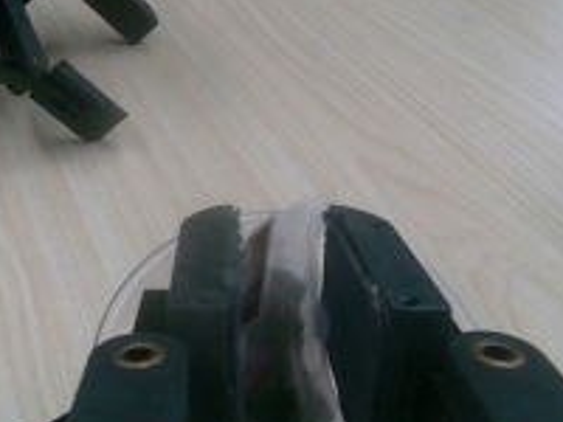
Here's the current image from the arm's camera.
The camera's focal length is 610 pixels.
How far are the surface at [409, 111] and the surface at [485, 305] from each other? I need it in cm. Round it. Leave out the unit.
13

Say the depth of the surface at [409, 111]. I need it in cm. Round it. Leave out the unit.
33

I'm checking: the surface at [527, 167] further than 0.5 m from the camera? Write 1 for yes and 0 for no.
0

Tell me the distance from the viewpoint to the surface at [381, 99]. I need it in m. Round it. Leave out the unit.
0.33

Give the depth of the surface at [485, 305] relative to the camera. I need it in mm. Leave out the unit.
242

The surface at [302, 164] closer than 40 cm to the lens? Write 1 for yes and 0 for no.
1

